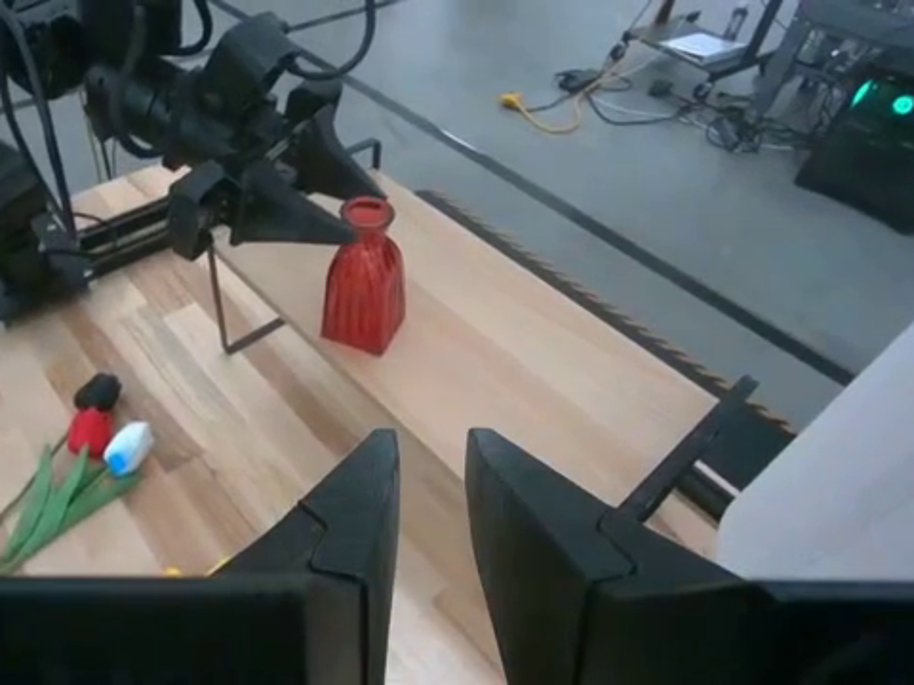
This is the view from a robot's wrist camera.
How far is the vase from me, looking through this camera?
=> approx. 43.6 centimeters
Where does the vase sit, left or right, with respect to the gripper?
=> left
